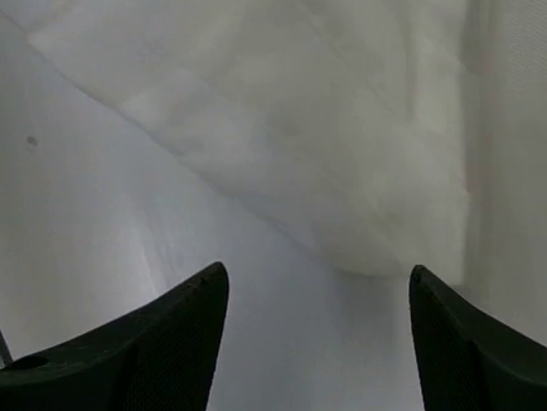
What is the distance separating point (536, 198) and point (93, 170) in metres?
0.207

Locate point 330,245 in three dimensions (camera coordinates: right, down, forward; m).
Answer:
(0.028, 0.019, 0.238)

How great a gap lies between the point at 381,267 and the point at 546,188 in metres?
0.088

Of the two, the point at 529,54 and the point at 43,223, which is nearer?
the point at 529,54

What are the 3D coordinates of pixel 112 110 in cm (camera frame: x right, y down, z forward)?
(-6.9, -4.1, 22.6)

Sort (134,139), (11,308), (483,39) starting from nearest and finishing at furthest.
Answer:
1. (483,39)
2. (134,139)
3. (11,308)

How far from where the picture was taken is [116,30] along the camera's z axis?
0.215 m

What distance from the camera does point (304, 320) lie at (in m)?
0.251

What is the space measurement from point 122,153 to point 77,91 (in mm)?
32

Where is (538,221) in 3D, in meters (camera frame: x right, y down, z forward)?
(0.129, 0.008, 0.227)

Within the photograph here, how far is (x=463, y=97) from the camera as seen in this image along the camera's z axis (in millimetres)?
212

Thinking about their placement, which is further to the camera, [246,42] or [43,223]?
[43,223]

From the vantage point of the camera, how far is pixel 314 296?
9.71 inches

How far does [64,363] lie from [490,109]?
19.7 cm

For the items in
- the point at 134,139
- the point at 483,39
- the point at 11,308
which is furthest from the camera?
the point at 11,308

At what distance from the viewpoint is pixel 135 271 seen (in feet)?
0.815

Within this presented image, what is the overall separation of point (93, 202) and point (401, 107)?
5.79 inches

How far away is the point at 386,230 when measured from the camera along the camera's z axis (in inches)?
9.19

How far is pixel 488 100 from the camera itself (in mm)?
211

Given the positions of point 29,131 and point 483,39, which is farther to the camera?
point 29,131

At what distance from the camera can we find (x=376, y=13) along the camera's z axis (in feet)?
0.673

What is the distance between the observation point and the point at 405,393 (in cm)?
26.1

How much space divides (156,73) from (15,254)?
0.366 ft
